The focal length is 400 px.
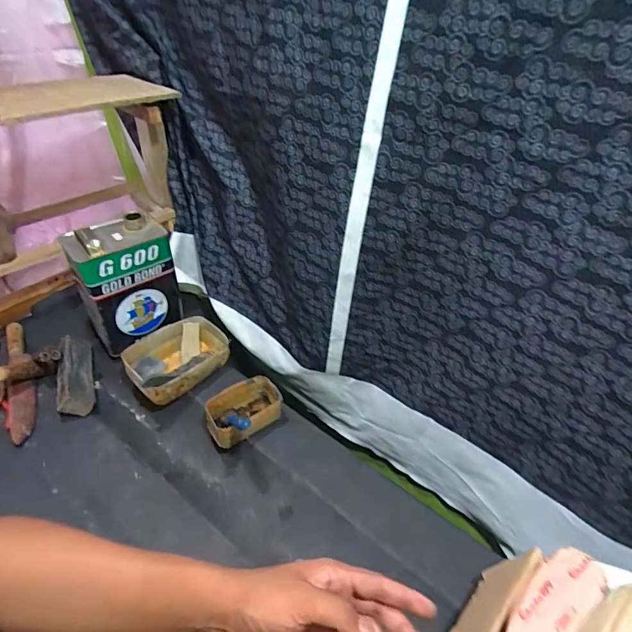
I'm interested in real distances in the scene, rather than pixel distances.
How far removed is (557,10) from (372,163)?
26.4 cm

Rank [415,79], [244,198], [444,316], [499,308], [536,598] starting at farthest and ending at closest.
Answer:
[244,198], [444,316], [499,308], [415,79], [536,598]

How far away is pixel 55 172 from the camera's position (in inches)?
47.03

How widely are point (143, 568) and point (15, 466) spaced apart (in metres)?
0.455

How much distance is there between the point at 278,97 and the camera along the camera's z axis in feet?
2.104

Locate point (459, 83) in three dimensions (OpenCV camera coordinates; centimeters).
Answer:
(17.5, -28.3, 49.0)

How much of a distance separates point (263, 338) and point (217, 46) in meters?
0.605

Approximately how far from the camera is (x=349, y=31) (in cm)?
53.2

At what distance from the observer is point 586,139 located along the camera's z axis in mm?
456

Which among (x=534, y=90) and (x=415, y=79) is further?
(x=415, y=79)

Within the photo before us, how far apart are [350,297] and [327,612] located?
52.2 cm

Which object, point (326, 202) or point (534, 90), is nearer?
point (534, 90)

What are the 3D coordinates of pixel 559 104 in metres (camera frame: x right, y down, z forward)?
(0.275, -0.240, 0.455)

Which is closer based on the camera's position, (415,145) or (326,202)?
(415,145)

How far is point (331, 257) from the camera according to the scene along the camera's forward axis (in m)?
0.716

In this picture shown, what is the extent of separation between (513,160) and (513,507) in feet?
2.178

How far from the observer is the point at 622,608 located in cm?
35.0

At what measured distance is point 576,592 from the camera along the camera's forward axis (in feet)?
1.307

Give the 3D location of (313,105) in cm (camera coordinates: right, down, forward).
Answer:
(-0.3, -31.8, 60.8)

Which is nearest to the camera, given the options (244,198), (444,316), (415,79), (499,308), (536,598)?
(536,598)

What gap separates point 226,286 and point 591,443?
0.836m

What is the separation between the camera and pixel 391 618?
34.2cm

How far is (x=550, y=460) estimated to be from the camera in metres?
0.684
